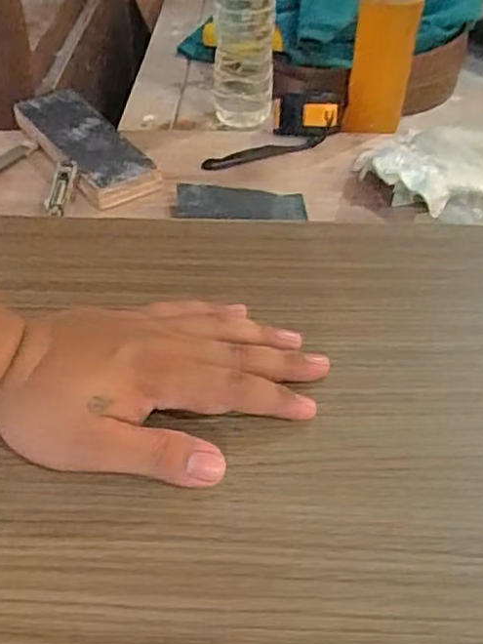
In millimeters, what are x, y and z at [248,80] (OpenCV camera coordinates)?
(6, -224, 617)

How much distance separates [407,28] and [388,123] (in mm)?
86

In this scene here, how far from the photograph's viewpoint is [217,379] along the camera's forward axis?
0.313 metres

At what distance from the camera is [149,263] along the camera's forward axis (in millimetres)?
420

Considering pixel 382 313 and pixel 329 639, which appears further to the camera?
pixel 382 313

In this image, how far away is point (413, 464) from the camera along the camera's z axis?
1.045 feet

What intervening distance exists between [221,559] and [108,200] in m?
0.322

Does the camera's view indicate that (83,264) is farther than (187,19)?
No

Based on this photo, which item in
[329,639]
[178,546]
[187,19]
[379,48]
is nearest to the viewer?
[329,639]

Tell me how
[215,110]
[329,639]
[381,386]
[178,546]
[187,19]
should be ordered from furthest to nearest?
[187,19]
[215,110]
[381,386]
[178,546]
[329,639]

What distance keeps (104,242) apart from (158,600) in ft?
0.812

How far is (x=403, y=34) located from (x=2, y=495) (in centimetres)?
48.1

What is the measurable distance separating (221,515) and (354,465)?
0.072 metres

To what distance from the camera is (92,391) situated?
0.288 m

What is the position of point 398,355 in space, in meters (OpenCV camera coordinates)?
(0.090, 0.020, 0.370)

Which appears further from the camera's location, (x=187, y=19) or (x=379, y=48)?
(x=187, y=19)

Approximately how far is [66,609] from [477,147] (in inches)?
16.69

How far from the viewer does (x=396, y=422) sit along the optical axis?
0.336 m

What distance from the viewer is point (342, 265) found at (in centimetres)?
42.0

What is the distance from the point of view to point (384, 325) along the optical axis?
0.385 meters

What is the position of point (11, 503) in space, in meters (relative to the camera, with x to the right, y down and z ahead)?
(-0.111, 0.087, 0.298)

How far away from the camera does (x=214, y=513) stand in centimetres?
29.6

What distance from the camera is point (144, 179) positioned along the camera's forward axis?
1.687ft
